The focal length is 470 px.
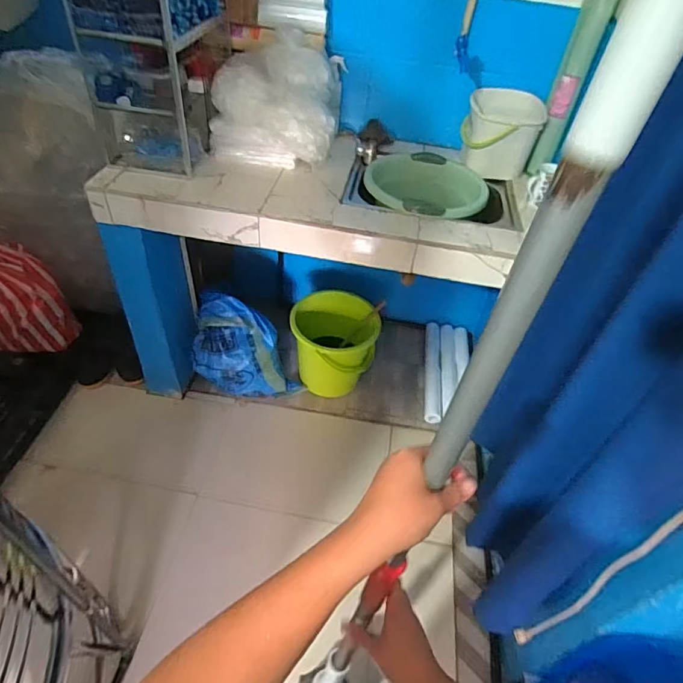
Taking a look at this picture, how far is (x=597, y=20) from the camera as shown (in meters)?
1.18

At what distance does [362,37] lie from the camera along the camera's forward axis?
1.39m

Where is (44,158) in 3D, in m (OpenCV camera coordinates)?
(-0.826, -0.509, 1.293)

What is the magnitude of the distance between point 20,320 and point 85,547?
30.66 inches

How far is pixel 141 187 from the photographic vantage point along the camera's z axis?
121.4cm

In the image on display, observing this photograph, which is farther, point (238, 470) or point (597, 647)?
point (238, 470)

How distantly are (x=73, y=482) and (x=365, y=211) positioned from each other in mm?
1219

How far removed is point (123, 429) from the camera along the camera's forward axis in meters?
1.62

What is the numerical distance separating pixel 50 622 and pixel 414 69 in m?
1.63

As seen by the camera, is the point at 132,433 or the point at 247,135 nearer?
the point at 247,135

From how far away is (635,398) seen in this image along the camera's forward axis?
71.5cm

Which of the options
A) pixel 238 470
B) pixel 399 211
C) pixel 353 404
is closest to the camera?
pixel 399 211

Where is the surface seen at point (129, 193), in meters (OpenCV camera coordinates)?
(-0.534, -0.373, 1.170)

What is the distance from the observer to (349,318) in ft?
5.55

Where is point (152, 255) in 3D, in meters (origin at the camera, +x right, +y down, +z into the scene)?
(-0.545, -0.247, 1.338)

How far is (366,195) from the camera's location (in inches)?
50.61

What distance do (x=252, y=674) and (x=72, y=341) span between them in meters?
1.71

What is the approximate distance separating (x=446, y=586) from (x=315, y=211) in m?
1.11

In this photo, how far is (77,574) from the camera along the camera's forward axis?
1211 mm

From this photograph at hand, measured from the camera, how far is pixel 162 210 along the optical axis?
1.21 metres

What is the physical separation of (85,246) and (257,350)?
67.6 centimetres

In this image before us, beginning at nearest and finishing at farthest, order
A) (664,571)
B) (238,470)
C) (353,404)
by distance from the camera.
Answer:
1. (664,571)
2. (238,470)
3. (353,404)

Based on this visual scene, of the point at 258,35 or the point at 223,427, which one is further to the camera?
the point at 223,427
